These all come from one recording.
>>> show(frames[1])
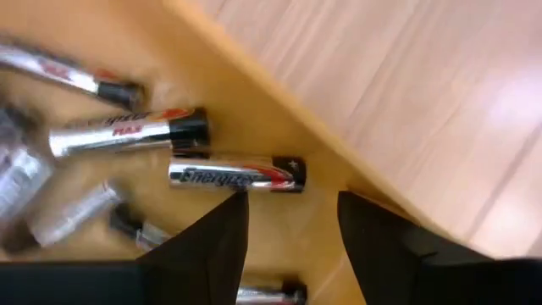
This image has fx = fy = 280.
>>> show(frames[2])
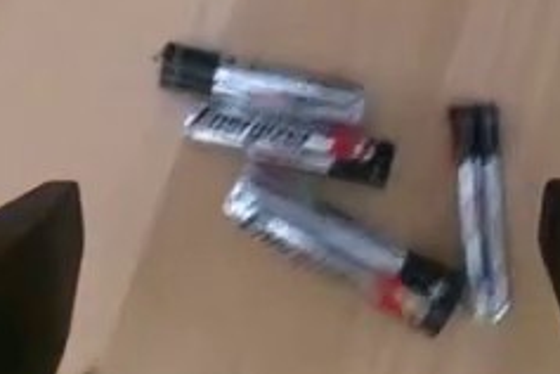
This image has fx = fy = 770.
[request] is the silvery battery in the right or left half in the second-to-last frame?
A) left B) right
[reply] A)
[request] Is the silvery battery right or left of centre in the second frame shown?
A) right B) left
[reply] A)
